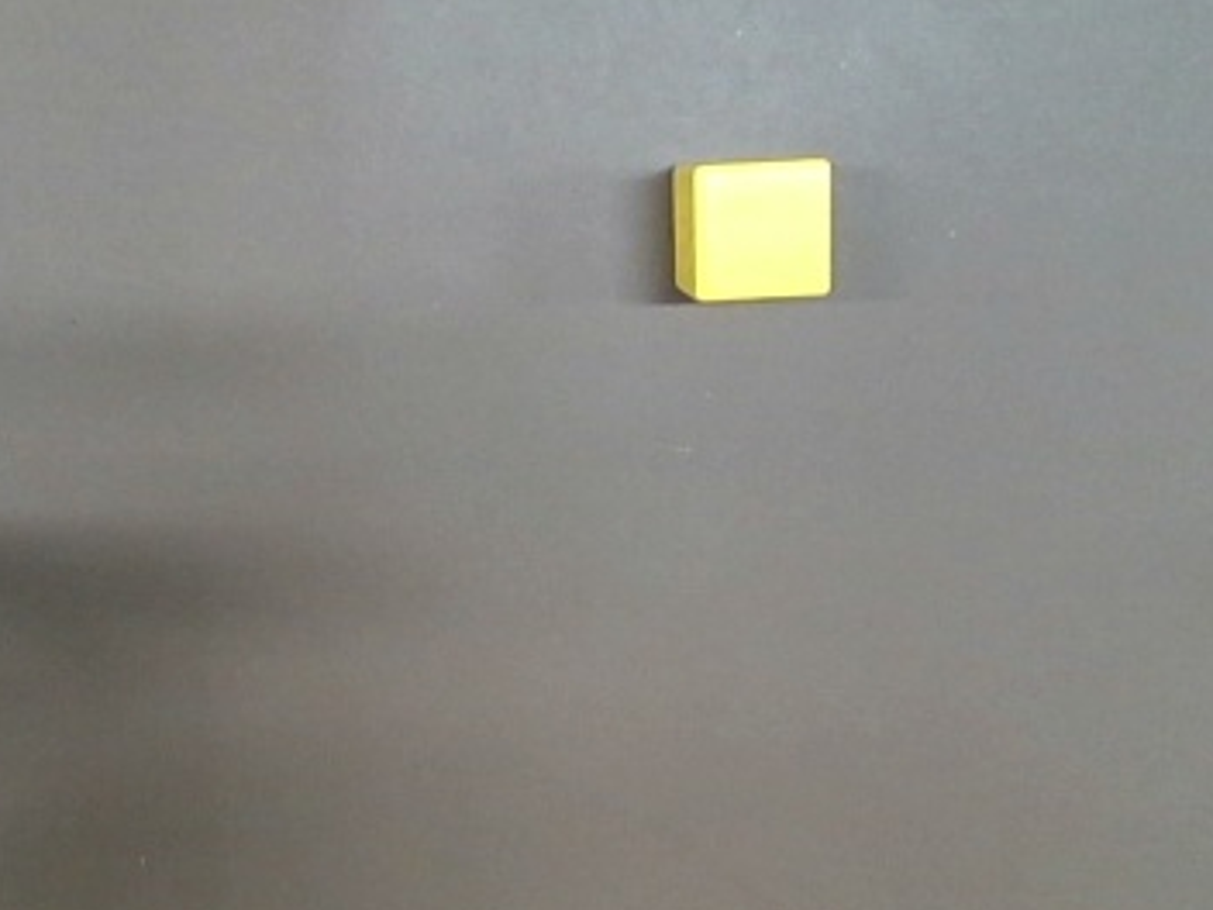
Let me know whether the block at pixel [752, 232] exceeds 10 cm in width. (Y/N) N.
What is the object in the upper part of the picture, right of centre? A yellow block
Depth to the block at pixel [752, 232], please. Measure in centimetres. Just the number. 48.0
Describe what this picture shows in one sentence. A small yellow block sits on a plain grey surface with soft shadows on it.
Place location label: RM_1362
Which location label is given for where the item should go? The location label given is RM_1362.
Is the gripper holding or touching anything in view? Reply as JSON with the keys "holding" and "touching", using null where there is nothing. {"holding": null, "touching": null}
